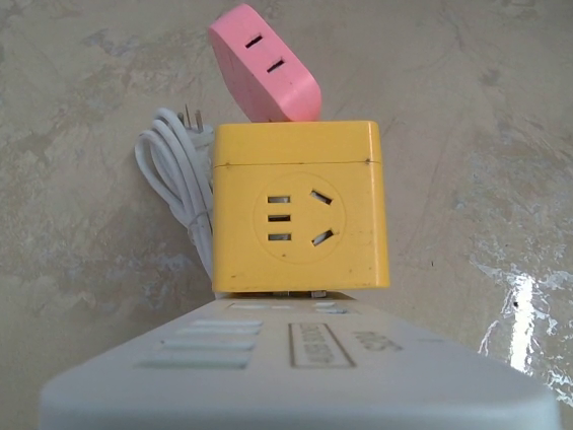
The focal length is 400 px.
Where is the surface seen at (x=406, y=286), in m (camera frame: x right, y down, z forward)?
(0.078, 0.046, 0.257)

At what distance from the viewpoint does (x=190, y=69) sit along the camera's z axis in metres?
0.375

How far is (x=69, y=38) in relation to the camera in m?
0.411

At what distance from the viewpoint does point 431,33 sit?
15.04 inches

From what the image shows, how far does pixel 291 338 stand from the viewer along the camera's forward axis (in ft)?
0.236

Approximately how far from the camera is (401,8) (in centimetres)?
40.5

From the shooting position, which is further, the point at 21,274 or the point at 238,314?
the point at 21,274

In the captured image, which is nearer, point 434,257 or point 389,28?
point 434,257

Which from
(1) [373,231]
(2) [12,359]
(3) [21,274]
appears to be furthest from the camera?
(3) [21,274]

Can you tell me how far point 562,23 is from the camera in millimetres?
380

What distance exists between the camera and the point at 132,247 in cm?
28.2

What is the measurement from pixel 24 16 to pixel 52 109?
6.44 inches

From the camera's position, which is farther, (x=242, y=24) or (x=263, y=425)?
(x=242, y=24)

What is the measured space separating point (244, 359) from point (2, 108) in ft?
1.371

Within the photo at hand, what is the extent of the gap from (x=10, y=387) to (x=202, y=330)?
0.235 metres

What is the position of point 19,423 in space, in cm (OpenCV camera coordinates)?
(-15.6, 12.2, 22.8)

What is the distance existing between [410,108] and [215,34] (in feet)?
0.757

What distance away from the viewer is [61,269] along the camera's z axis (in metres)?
0.276

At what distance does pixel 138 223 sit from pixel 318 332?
24.4 cm

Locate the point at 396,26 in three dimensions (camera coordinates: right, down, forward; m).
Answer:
(0.108, -0.186, 0.390)

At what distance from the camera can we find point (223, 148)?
135mm

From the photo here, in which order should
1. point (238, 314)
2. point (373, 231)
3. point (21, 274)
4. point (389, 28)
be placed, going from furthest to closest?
point (389, 28), point (21, 274), point (373, 231), point (238, 314)

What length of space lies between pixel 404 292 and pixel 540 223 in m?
0.112
